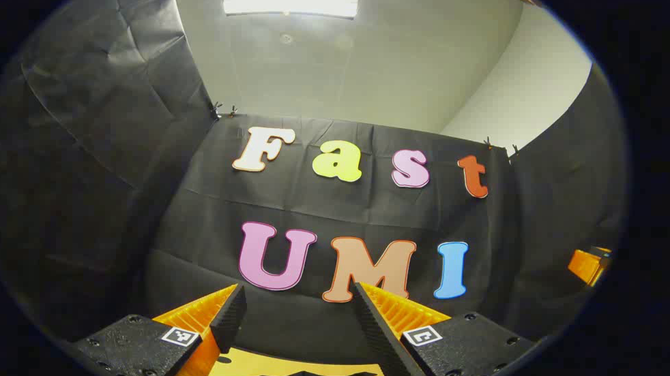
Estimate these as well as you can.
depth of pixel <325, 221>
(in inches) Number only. 32.3
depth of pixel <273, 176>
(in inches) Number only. 37.1
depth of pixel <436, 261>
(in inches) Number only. 28.6
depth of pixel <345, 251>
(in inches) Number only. 30.0
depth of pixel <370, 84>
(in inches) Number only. 88.1
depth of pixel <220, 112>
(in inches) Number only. 50.2
